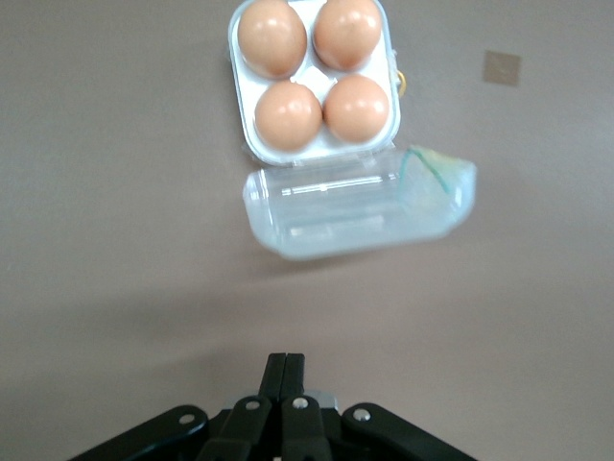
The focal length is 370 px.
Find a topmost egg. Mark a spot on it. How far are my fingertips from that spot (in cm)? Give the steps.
Where the fingertips would meet: pixel (286, 375), depth ≈ 16.4 cm
Topmost egg: pixel (271, 33), depth ≈ 20.7 cm
Forward = object depth − fingertip depth = 20.7 − 16.4 = 4.3 cm
Right of the fingertips ≈ -1.1 cm
Down from the fingertips ≈ -17.5 cm
Distance = √(forward² + right² + down²) = √(4.3² + (-1.1)² + (-17.5)²) = 18.1 cm
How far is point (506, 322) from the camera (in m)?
0.300
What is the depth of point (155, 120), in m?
0.259
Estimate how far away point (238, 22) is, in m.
0.226
